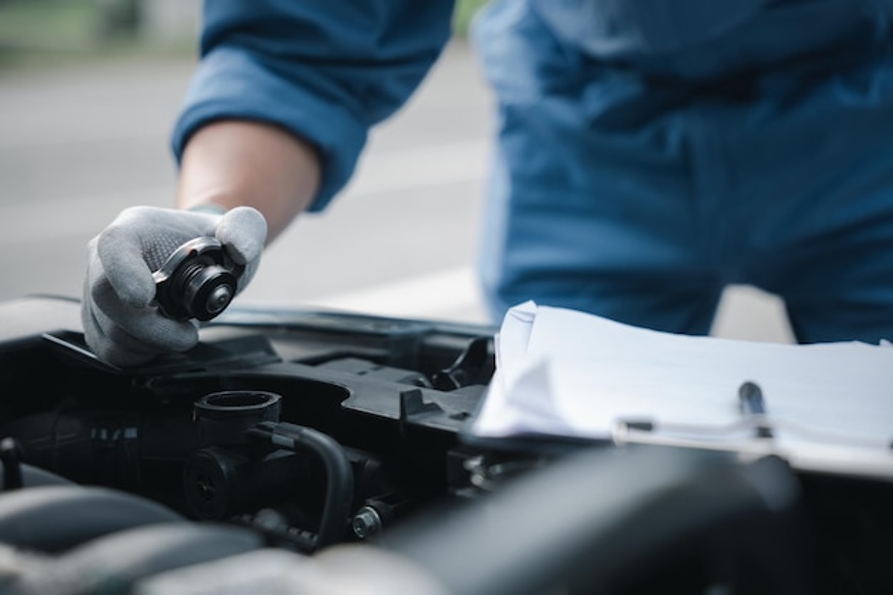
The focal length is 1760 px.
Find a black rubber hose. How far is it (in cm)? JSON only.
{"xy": [331, 474], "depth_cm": 86.3}
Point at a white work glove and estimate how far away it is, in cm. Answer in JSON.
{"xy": [134, 281], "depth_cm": 99.9}
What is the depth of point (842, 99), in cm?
135.0
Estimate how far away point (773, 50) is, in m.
1.351
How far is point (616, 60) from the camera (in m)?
1.431
